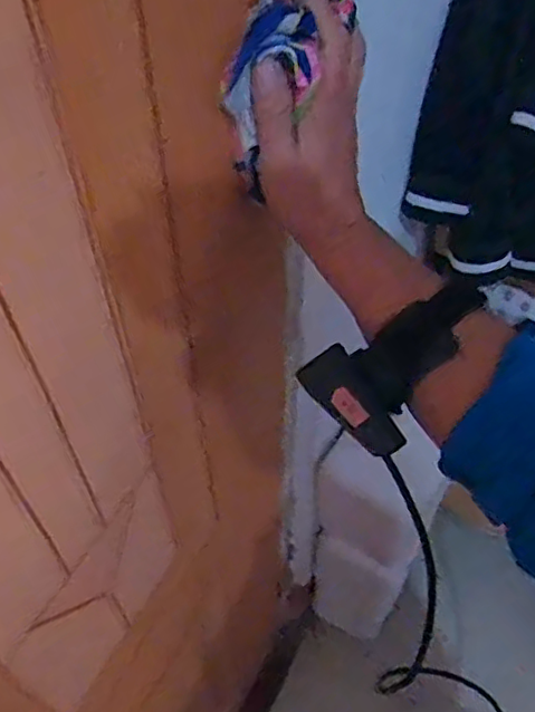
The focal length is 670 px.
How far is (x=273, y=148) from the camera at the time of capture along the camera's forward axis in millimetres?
359

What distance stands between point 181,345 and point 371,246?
12.8 cm

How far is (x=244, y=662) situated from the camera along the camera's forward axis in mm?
1213

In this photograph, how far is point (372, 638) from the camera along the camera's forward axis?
120.1cm

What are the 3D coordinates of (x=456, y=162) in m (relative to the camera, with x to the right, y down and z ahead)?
(0.201, -0.207, 0.706)

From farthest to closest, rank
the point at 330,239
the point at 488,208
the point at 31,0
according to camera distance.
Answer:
the point at 488,208, the point at 330,239, the point at 31,0

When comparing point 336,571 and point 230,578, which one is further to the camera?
point 336,571

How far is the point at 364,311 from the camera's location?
387 millimetres

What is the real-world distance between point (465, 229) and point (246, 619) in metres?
0.832

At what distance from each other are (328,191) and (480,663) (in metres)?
1.106

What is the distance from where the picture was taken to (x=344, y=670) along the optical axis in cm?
121.9

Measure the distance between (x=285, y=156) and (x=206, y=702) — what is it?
1.086 metres

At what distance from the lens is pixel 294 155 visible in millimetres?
357

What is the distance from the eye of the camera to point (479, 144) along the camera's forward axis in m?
0.683

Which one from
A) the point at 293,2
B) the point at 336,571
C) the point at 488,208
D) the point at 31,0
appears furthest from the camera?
the point at 336,571

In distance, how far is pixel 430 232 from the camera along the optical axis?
2.352ft

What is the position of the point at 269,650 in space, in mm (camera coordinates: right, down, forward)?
(5, 529, 1226)

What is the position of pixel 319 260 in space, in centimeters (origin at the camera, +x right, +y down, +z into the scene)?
(3.1, -5.6, 38.7)

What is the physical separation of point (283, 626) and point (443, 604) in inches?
11.52

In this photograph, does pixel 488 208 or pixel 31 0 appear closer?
pixel 31 0

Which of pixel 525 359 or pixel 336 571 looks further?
pixel 336 571

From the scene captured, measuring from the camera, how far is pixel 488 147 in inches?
26.61

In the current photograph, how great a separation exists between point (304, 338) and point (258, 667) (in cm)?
80.1
